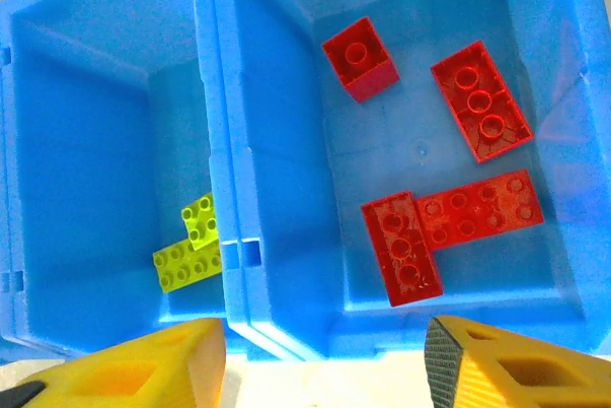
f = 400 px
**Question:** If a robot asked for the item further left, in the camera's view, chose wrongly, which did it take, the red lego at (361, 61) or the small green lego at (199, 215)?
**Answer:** the red lego

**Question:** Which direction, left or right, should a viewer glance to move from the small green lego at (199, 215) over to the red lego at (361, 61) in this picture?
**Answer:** right

